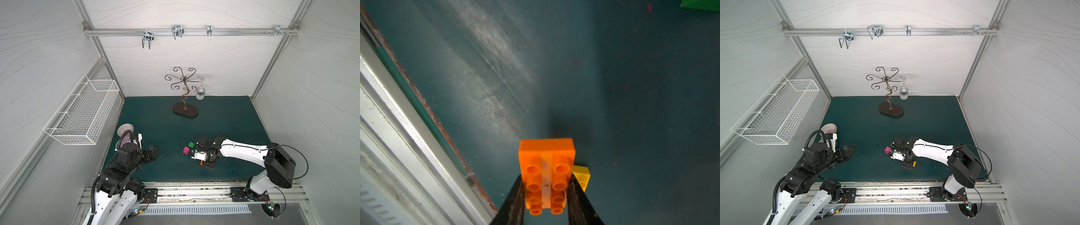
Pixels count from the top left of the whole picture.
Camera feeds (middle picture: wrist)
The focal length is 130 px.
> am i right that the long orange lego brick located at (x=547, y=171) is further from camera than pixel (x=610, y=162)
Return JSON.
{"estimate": false}
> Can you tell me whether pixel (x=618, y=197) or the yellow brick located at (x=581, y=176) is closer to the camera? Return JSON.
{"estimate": "yellow brick located at (x=581, y=176)"}
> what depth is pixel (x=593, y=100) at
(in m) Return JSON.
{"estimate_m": 0.11}
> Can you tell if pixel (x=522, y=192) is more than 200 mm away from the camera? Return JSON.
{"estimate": false}
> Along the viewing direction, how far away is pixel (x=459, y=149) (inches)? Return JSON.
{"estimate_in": 5}
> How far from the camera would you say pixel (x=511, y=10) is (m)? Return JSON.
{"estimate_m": 0.09}
